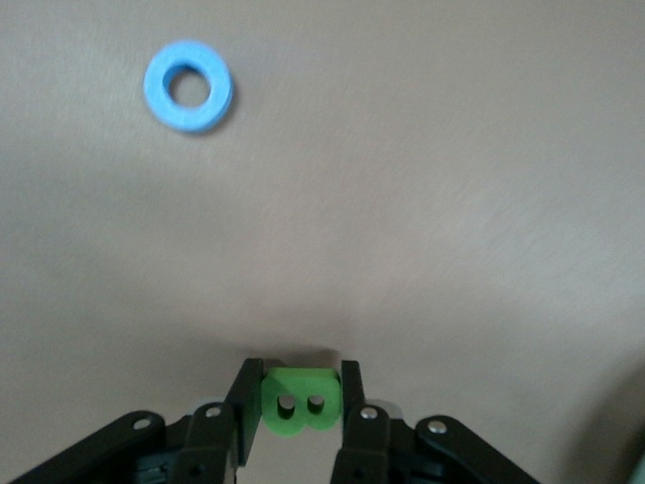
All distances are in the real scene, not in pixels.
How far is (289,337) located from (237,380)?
2.7cm

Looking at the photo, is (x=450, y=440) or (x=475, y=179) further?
(x=475, y=179)

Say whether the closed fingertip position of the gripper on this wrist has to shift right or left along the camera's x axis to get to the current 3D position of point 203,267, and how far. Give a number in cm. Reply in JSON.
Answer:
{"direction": "left", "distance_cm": 3.8}

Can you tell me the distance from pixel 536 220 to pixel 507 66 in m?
0.062

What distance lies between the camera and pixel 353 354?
16.0 centimetres

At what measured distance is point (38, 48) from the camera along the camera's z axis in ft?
0.483

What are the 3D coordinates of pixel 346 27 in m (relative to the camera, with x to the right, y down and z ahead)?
(0.008, -0.084, 0.150)

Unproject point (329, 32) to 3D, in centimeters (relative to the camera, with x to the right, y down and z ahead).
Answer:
(0.1, -8.2, 15.0)

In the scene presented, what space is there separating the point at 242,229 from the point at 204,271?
0.023m

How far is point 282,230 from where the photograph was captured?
0.509ft

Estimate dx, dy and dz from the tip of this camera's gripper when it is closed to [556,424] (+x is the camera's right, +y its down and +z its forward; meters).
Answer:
(0.109, 0.014, 0.001)

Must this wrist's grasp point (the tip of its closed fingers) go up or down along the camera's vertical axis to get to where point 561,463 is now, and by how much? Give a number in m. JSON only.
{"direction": "down", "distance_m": 0.031}

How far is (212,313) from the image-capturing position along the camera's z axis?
0.157 meters

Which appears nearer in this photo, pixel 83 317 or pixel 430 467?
pixel 430 467

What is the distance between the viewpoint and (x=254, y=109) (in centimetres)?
15.1

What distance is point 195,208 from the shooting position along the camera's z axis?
0.503ft

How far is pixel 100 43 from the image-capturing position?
148 millimetres

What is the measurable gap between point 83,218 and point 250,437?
10.5 centimetres

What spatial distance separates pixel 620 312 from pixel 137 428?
185 millimetres

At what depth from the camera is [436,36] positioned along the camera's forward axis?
5.96 inches

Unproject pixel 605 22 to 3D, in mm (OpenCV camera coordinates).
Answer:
(110, -88, 153)

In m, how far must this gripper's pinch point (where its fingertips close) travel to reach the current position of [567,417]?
0.114

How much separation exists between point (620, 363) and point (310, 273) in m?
0.137

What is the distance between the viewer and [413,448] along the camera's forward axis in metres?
0.109

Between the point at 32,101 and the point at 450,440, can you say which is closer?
the point at 450,440
